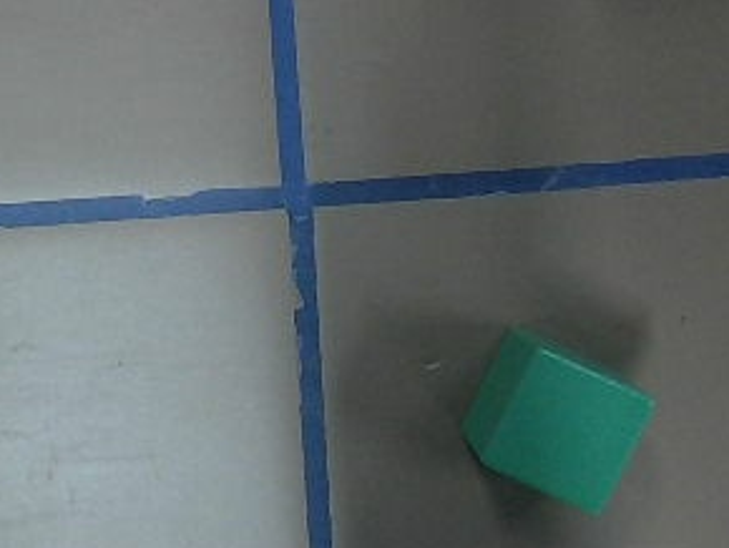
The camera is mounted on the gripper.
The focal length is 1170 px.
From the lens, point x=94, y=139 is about 462 mm away.
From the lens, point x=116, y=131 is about 463 mm away.
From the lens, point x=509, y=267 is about 486 mm away.
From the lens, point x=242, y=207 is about 472 mm away.
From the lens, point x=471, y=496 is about 497 mm away.
